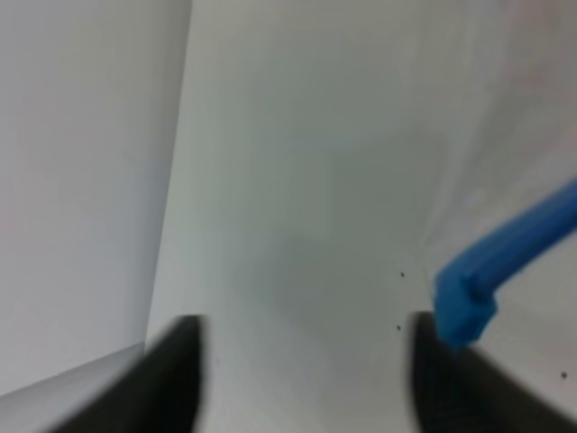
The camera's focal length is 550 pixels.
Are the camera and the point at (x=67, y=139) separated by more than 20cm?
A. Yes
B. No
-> A
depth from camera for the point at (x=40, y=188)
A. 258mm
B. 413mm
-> B
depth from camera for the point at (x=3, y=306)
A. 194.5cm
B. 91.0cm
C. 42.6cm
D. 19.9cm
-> C
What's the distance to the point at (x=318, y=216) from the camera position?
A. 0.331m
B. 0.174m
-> A
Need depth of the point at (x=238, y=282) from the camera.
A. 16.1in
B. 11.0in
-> A
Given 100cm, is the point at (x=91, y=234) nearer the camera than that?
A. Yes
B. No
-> A
